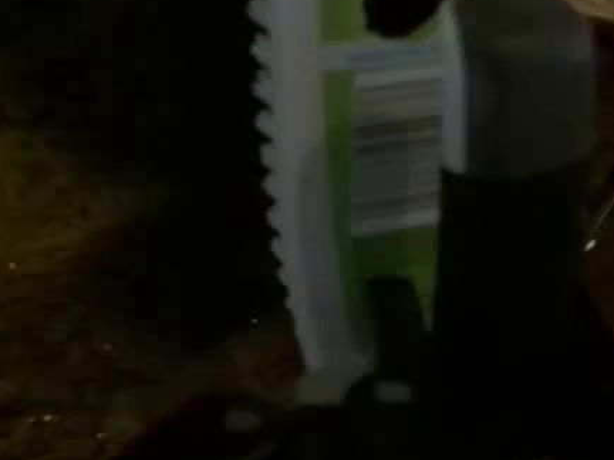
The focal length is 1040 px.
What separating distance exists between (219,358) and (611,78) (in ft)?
0.840

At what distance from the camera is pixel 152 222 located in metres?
0.478

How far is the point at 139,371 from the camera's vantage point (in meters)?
0.526

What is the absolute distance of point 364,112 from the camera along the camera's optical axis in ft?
0.512

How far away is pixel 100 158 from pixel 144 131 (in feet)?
0.073

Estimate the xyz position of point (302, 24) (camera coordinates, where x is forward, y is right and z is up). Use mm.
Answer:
(150, -1, 30)

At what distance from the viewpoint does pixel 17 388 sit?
496 millimetres

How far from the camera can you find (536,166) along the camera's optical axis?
0.414ft

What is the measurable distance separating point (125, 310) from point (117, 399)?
0.058 metres

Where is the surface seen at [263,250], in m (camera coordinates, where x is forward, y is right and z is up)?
(0.518, -0.022, -0.010)

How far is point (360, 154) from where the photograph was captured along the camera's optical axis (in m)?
0.158

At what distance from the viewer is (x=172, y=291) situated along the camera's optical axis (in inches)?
19.94

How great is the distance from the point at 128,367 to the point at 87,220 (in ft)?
0.310

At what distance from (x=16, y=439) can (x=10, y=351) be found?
5.7 cm

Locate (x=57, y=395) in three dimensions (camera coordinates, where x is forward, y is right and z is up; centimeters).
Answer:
(50.9, -12.3, -8.2)

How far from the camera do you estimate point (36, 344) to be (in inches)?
19.15

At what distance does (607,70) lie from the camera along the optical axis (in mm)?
555
